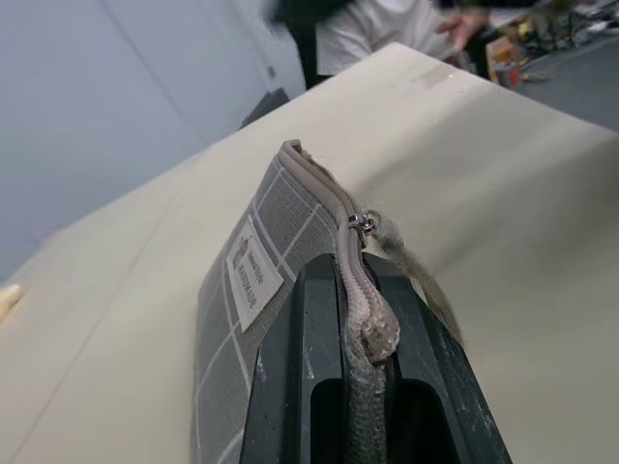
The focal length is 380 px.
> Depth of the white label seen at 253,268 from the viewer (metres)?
0.17
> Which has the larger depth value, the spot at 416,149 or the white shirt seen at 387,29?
white shirt seen at 387,29
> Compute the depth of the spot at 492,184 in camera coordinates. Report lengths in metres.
0.21
